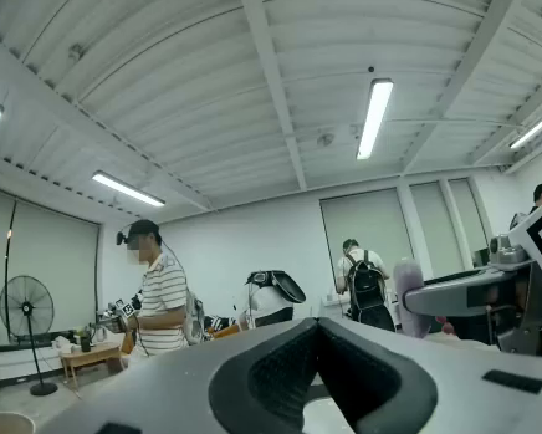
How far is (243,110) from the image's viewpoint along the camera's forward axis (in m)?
1.912

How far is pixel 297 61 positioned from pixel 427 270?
3596 millimetres

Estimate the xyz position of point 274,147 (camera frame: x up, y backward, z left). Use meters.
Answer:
(0.955, -2.539, -0.022)

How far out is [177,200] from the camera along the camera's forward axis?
12.696 feet

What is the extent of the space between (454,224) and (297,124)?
3.566m

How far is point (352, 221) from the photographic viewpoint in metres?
3.273

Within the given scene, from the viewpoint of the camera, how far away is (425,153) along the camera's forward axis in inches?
103.38

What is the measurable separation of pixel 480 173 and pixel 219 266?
613.0 cm

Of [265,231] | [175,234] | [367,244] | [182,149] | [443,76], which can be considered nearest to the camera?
[443,76]

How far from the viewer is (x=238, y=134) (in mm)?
2270

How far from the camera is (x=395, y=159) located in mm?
2908

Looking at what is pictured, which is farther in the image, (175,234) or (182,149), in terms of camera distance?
(175,234)

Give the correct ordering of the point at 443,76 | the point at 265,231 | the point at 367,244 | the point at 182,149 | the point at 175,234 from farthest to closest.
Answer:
the point at 175,234 > the point at 265,231 > the point at 367,244 > the point at 182,149 > the point at 443,76

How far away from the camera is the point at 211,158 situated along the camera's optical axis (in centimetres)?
267.0

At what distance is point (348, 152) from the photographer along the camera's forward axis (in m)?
2.713

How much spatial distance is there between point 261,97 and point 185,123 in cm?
88.9

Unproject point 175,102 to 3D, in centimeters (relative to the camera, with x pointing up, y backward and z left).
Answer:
(112.8, -171.5, 98.4)

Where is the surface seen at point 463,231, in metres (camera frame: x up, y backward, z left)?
(-0.234, -2.453, -3.670)

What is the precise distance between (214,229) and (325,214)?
2254 millimetres

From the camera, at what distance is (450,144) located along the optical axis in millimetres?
2313

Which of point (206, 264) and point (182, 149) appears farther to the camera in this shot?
point (206, 264)

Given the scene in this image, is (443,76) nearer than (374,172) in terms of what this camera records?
Yes

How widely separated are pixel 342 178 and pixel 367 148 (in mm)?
1171
